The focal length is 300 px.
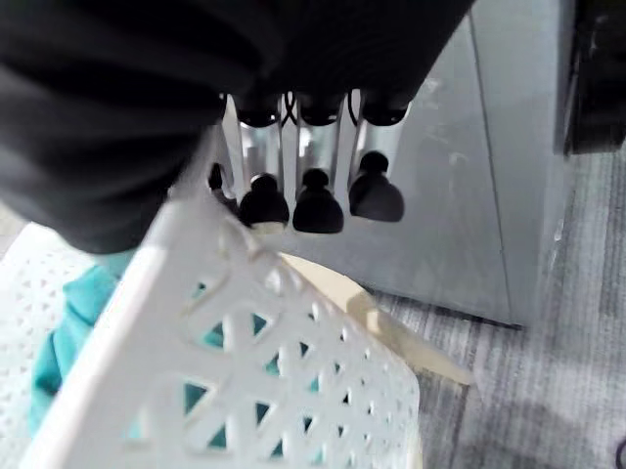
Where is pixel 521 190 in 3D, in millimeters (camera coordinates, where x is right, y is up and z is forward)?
(148, 43, 211)

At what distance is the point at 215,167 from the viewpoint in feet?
0.292

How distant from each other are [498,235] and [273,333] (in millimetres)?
246

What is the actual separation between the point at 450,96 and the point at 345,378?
16.3 centimetres

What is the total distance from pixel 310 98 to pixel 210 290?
0.206 feet

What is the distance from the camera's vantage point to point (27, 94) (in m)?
0.043

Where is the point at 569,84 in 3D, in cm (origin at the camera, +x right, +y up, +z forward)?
(16.5, 10.5, 19.0)

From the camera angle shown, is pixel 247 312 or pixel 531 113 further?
pixel 531 113

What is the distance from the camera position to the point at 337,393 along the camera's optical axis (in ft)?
0.415

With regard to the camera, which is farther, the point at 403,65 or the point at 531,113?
the point at 531,113

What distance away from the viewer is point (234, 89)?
61 millimetres

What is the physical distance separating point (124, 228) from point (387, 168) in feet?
0.284

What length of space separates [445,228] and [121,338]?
0.927ft

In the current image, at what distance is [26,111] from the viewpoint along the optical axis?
4.4 centimetres

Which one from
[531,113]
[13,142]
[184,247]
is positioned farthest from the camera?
[531,113]

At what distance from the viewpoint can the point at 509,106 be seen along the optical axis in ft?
0.550

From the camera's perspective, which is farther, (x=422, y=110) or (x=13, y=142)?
(x=422, y=110)

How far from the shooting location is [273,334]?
0.304 feet

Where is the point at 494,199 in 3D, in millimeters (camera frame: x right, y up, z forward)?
(139, 39, 227)

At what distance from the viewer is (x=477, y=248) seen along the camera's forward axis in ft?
0.963

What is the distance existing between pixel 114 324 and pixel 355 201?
3.21 inches

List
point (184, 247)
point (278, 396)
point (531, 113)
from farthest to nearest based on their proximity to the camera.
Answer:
point (531, 113) → point (278, 396) → point (184, 247)

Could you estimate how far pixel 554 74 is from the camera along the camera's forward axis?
147 millimetres
